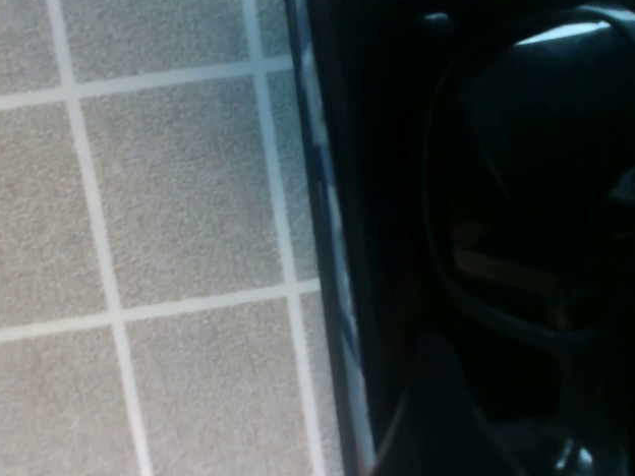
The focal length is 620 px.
Input: depth of the spot at pixel x=26, y=456
Give it in inches.
Output: 6 inches
Input: What distance is the spot at pixel x=24, y=134 from the camera at? Give it in inches.
Output: 5 inches
Input: the depth at the spot at pixel x=285, y=331? Give it in inches.
Output: 6 inches
Input: How far is the spot at pixel x=285, y=331 from the spot at pixel x=53, y=302? Give it in inches.
Output: 2 inches
Input: In this picture, how far from the camera is the spot at pixel x=331, y=340? Give it in inches.
Output: 5 inches
Input: The spot at pixel x=166, y=56 is how far from the camera? Give it in inches.
Output: 5 inches
